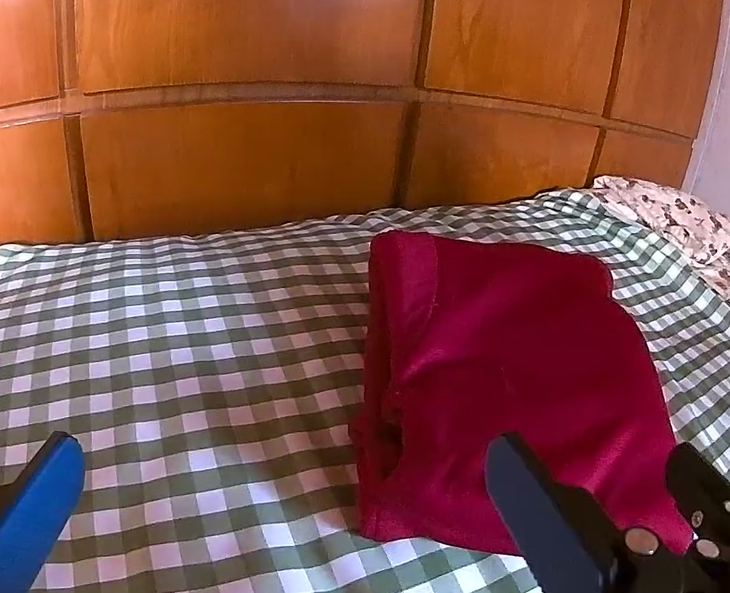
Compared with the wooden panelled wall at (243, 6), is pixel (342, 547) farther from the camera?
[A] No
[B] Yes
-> [A] No
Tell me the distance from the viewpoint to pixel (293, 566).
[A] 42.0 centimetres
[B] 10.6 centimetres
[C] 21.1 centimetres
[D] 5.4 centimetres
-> [C] 21.1 centimetres
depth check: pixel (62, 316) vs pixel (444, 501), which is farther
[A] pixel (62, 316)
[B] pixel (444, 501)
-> [A] pixel (62, 316)
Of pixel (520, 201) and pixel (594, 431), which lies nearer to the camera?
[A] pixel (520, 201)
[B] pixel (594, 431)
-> [B] pixel (594, 431)
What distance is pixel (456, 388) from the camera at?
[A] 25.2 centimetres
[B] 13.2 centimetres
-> [A] 25.2 centimetres
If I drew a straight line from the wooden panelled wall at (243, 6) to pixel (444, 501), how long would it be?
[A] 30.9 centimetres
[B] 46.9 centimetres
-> [B] 46.9 centimetres
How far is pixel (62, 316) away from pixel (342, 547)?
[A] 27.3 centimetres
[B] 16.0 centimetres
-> [A] 27.3 centimetres
